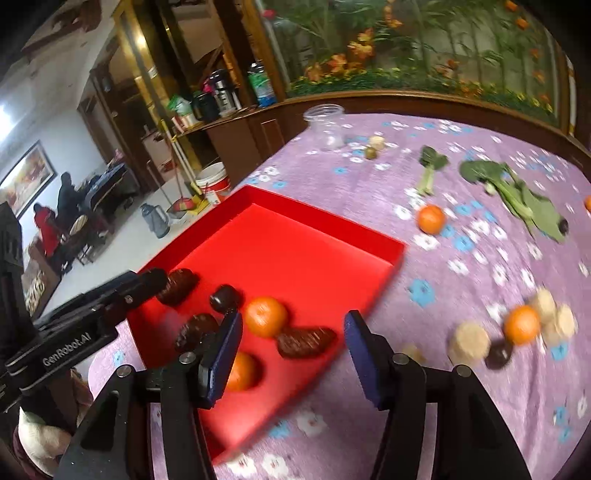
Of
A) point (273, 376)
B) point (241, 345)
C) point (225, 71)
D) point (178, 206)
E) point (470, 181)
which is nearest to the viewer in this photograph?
point (273, 376)

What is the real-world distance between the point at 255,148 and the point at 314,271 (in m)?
1.40

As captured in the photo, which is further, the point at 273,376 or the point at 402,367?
the point at 273,376

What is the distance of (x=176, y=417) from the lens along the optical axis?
0.150 feet

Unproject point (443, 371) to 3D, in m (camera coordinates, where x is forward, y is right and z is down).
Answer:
(0.065, 0.058, 0.045)

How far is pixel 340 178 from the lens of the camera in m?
0.34

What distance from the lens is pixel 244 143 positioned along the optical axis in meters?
1.39

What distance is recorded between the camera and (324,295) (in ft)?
0.66

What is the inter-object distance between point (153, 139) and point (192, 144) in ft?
9.27

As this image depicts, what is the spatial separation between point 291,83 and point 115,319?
153.2cm

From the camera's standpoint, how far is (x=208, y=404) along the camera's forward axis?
0.06 metres

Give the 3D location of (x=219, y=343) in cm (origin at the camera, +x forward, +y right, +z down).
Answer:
(8.8, -3.0, 3.7)

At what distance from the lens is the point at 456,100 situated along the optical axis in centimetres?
69.1

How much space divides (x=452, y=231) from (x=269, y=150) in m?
1.43

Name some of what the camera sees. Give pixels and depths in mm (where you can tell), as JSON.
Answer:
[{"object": "red box", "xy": [369, 243], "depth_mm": 210}, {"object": "clear plastic cup", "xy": [327, 125]}, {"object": "dark fruit", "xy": [498, 355]}]

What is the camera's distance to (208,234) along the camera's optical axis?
0.30 metres

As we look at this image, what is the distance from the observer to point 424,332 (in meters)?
0.15
